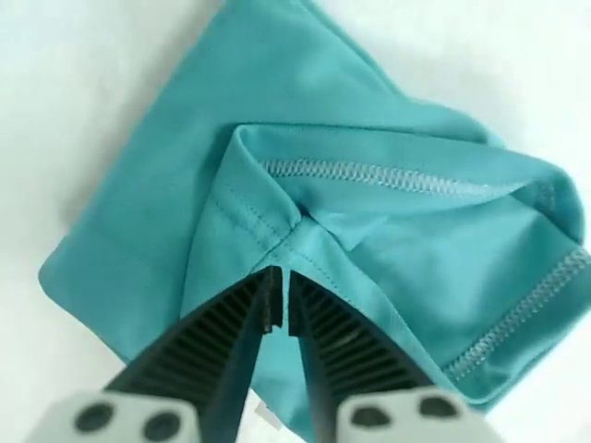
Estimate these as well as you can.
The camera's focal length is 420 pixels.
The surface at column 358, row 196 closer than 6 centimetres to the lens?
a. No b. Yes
a
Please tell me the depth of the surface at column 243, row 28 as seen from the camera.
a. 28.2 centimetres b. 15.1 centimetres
b
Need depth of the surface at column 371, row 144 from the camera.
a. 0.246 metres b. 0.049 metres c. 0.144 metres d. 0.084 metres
c
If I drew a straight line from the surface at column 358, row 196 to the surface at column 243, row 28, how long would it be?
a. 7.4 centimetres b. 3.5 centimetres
a
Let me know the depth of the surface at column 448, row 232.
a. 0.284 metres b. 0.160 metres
b
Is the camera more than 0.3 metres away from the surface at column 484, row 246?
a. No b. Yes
a
